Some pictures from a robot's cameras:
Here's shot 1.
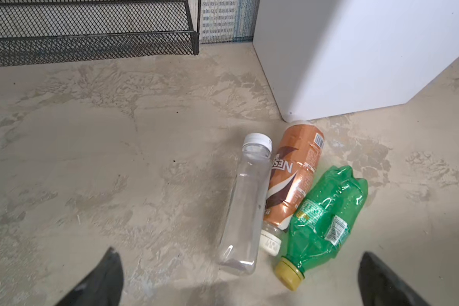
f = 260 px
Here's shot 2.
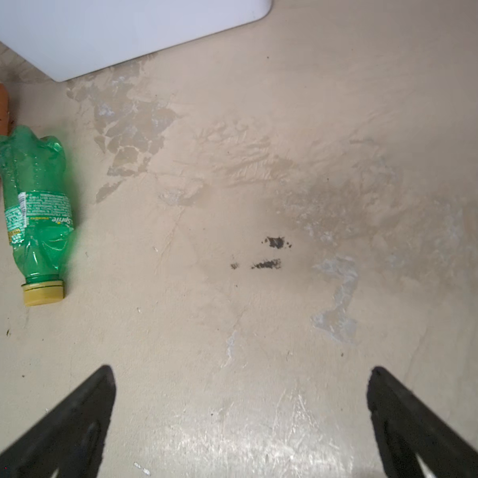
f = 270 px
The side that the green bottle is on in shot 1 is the right.
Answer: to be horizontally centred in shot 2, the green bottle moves right.
